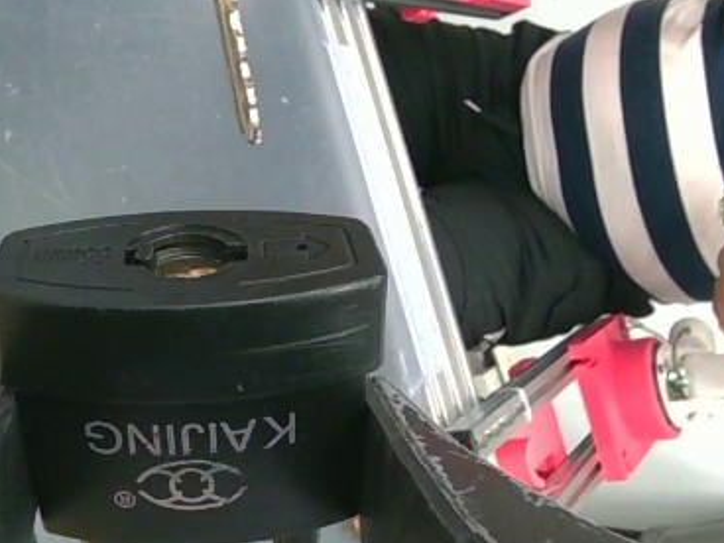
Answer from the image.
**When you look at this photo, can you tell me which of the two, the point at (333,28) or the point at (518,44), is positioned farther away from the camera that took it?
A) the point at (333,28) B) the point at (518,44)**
B

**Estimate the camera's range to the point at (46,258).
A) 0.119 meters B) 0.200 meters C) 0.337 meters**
A

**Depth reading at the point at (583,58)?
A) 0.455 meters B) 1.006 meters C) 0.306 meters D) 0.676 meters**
B

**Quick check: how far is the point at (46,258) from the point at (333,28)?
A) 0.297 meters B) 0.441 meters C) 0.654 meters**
C

